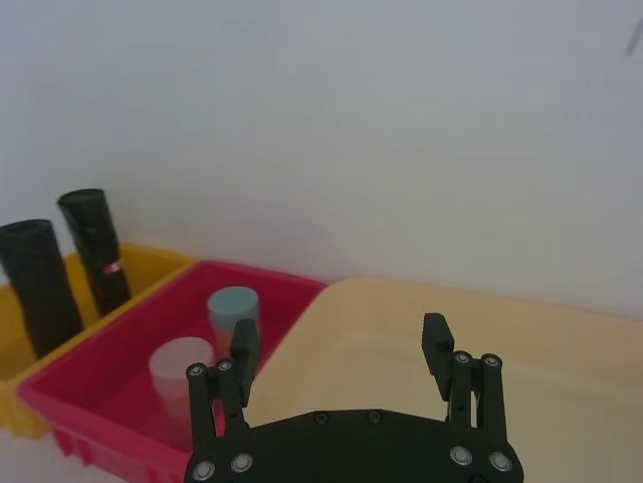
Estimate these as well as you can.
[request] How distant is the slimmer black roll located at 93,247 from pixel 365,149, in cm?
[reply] 32.3 cm
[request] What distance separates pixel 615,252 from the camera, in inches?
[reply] 13.8 in
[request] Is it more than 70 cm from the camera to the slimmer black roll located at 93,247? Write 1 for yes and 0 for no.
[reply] 0
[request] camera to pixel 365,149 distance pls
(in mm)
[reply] 389 mm
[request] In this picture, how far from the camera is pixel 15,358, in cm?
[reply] 43.4 cm
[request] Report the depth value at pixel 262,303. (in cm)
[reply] 47.3 cm
